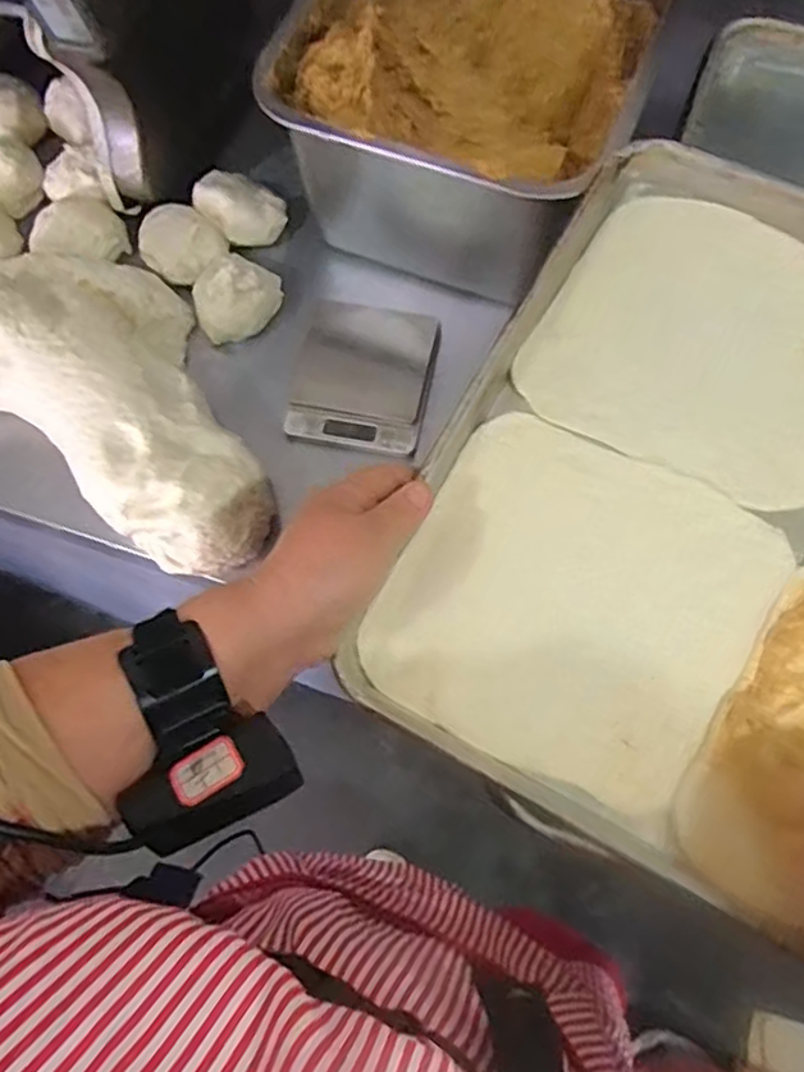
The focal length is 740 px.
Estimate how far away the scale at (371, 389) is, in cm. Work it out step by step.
Opposite edges: (374, 307), (345, 447)
Physical span ~ 11.5 cm
Span in pixels = sqrt((374 - 345)**2 + (447 - 307)**2) = 143 px
Depth = focal length * physical span / span in pixels = 740 * 11.5 / 143 = 59.5 cm
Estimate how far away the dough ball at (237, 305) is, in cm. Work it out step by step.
Opposite edges: (234, 252), (234, 344)
Physical span ~ 7.6 cm
Span in pixels = 344 - 252 = 92 px
Depth = focal length * physical span / span in pixels = 740 * 7.6 / 92 = 61.1 cm
